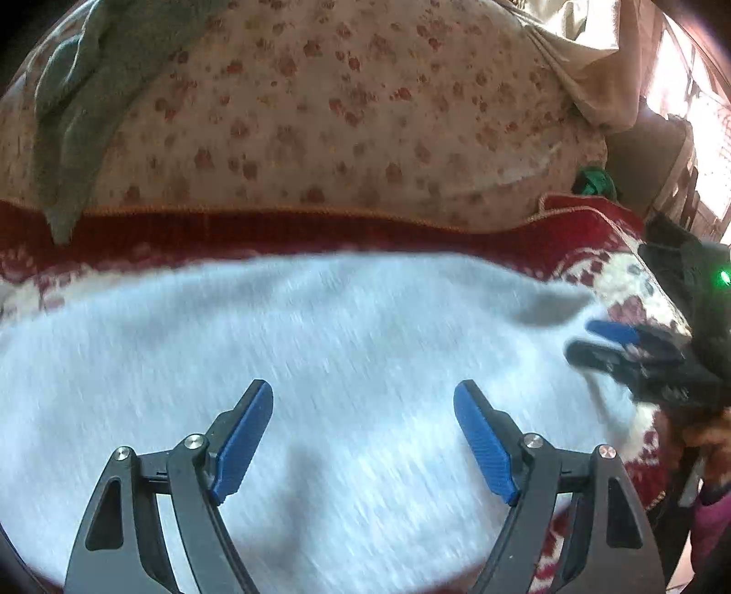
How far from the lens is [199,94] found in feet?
0.789

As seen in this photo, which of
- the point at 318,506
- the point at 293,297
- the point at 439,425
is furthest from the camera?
the point at 293,297

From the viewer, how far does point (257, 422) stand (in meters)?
0.093

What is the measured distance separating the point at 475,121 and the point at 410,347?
1.431ft

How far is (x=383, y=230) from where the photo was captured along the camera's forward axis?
1.196 feet

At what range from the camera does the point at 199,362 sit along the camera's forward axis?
135 mm

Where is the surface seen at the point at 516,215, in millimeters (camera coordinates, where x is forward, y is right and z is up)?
(438, 279, 167)

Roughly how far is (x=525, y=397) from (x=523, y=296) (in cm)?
10.2

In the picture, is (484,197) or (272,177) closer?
(272,177)

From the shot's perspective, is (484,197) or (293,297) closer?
(293,297)

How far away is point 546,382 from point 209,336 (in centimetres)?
21.4

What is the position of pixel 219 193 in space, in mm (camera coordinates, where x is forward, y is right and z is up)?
(296, -178, 141)

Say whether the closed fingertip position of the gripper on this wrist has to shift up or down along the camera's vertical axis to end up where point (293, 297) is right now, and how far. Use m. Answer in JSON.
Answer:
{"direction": "up", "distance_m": 0.041}

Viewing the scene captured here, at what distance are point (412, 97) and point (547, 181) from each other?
0.316m

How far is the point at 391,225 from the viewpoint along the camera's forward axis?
1.220 feet

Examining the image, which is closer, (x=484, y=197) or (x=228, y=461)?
(x=228, y=461)

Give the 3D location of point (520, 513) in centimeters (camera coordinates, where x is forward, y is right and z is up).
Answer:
(4.4, 3.6, -4.7)

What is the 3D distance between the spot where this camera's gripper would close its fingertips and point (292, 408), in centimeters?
4.1

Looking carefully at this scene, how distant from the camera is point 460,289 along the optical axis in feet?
0.679

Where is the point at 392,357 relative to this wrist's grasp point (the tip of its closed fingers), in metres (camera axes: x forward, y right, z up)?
(0.033, 0.017, 0.005)

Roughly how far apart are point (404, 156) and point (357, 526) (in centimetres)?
40.4

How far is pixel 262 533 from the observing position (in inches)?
3.49

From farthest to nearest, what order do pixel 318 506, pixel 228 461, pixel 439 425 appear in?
pixel 439 425
pixel 318 506
pixel 228 461

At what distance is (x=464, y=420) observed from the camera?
10.1 centimetres

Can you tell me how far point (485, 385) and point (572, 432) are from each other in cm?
7.2

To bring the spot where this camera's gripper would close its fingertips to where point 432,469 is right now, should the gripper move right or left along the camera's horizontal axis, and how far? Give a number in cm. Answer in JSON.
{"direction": "right", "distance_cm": 3.5}

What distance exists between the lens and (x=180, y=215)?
28.3cm
